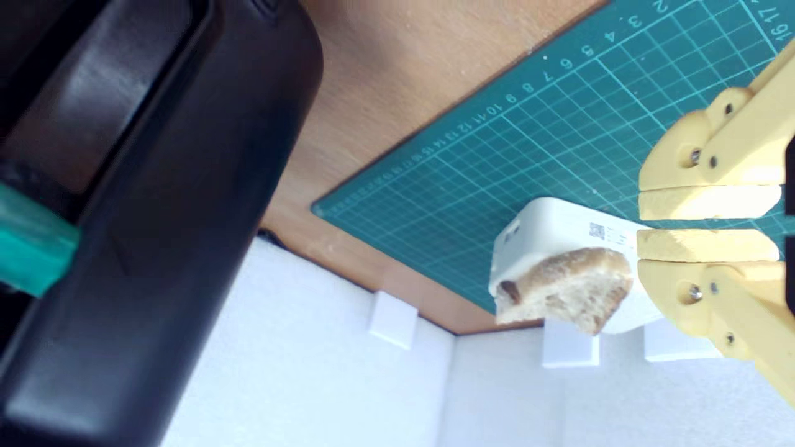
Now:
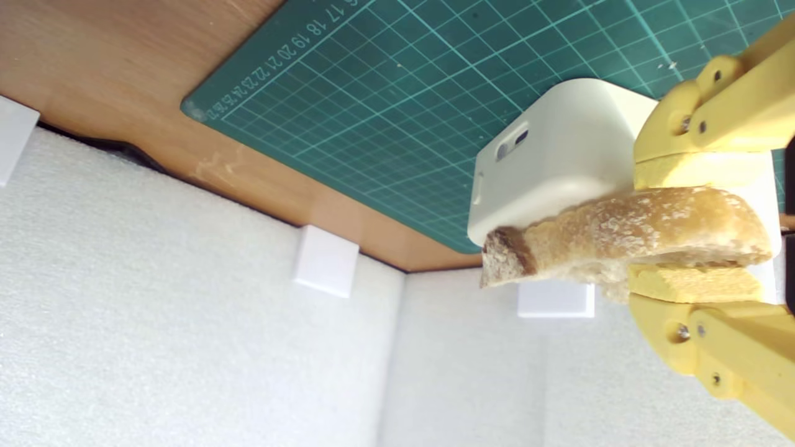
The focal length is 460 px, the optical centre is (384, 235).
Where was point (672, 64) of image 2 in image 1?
[594, 190]
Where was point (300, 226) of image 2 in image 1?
[374, 291]
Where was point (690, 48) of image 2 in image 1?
[601, 183]
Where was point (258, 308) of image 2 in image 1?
[342, 350]
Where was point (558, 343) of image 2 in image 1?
[572, 386]
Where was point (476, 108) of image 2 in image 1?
[489, 211]
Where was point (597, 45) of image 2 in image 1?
[549, 181]
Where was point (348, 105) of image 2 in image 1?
[413, 209]
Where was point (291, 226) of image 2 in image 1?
[367, 291]
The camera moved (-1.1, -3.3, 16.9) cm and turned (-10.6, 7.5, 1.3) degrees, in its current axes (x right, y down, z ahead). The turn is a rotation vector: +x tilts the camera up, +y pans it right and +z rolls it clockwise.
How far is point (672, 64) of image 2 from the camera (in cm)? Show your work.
Match in image 1: (594, 190)
Lens distortion: small
Without the rotation = (594, 190) rotated by (10.6, -7.5, -1.3) degrees = (529, 102)
Parallax in x = 529 − 672 = -143 px
Pixels from centre = 529 − 384 = 145 px
Depth = (focal length × move right − pixels from centre × move ahead) / parallax = (460 × (-1.1) − 145 × 16.9) / (-143) = (-506 − 2450.5) / (-143) = -2956.5 / (-143) = 20.7 cm
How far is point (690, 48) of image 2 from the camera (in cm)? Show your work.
Match in image 1: (601, 183)
Lens distortion: small
Without the rotation = (601, 183) rotated by (10.6, -7.5, -1.3) degrees = (536, 95)
Parallax in x = 536 − 690 = -154 px
Pixels from centre = 536 − 384 = 152 px
Depth = (focal length × move right − pixels from centre × move ahead) / parallax = (460 × (-1.1) − 152 × 16.9) / (-154) = (-506 − 2568.8) / (-154) = -3074.8 / (-154) = 20.0 cm
